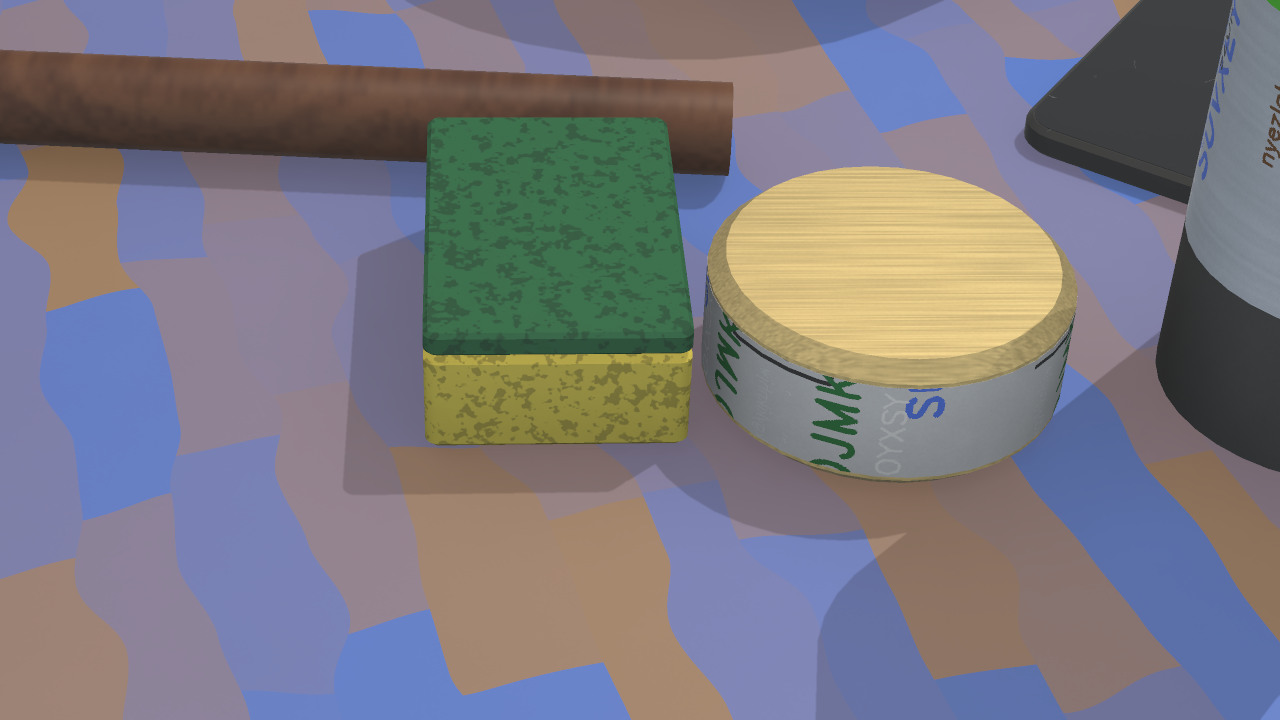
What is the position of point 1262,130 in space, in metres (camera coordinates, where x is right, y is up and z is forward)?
(0.132, 0.049, 0.482)

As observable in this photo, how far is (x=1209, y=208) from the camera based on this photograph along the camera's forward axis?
50.7 cm

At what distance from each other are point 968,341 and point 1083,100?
0.16 meters

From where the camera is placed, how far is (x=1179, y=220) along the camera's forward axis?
60.1 cm

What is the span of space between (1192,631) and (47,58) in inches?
12.83

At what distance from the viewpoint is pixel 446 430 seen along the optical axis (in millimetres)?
510

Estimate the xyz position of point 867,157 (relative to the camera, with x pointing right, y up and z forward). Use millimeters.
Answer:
(62, 55, 620)

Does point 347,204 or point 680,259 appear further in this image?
point 347,204

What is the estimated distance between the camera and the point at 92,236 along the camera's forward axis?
0.58 m

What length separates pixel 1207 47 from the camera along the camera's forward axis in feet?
2.16

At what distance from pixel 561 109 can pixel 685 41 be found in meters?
0.09

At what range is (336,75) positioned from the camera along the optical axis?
0.59m

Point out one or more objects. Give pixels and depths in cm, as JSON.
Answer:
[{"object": "can", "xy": [887, 323], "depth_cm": 50.0}]

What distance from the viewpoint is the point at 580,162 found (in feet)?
1.81

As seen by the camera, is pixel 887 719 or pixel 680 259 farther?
pixel 680 259

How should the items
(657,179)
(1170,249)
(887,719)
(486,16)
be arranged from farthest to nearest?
(486,16)
(1170,249)
(657,179)
(887,719)

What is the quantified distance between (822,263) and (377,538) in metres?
0.12

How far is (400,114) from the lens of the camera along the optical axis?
591mm
